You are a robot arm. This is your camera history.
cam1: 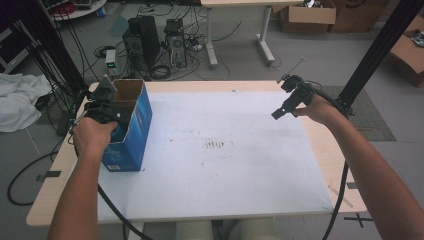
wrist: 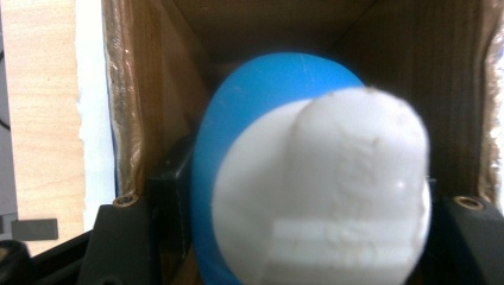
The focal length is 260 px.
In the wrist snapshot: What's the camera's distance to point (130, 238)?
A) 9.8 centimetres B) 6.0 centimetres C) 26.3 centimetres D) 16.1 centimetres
B)
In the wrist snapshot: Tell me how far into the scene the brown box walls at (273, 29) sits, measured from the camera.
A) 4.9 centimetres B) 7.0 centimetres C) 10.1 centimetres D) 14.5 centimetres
D)
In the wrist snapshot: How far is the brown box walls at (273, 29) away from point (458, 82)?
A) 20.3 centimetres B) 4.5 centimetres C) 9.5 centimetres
C)
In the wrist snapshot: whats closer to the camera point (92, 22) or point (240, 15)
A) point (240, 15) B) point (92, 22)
A)
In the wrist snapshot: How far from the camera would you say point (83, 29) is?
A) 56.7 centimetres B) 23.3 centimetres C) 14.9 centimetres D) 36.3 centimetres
B)
